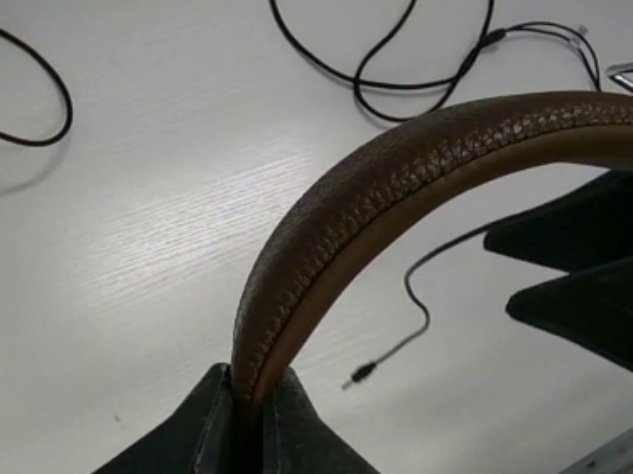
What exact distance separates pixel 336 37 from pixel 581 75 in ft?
0.81

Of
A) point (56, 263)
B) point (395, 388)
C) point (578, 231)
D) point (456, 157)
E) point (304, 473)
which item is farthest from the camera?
point (395, 388)

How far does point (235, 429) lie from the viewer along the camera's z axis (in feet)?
0.37

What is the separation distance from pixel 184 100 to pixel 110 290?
0.546 ft

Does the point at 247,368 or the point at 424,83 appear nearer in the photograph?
the point at 247,368

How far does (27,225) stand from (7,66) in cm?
12.7

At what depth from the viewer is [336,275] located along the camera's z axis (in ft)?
0.38

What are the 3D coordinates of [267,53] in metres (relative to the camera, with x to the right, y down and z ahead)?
(-0.042, -0.153, 0.570)

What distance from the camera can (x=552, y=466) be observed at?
0.54 meters

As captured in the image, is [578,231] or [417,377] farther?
[417,377]

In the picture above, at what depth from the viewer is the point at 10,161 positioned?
1.573 ft

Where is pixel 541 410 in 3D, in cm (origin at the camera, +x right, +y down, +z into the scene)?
(18.6, 14.5, 54.7)

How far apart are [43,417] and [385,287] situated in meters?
0.28

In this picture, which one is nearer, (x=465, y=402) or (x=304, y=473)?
(x=304, y=473)

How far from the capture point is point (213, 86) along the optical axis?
0.55 m

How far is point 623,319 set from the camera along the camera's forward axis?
0.937ft

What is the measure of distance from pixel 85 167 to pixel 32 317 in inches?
4.71

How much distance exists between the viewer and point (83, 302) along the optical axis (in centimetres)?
46.4

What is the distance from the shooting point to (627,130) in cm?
12.2

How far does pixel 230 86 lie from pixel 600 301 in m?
0.36

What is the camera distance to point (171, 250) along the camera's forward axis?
1.624ft

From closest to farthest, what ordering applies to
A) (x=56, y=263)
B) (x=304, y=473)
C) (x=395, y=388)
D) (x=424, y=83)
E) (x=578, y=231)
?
(x=304, y=473) < (x=578, y=231) < (x=56, y=263) < (x=395, y=388) < (x=424, y=83)

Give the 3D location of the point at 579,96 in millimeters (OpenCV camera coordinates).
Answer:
(46, -24, 122)
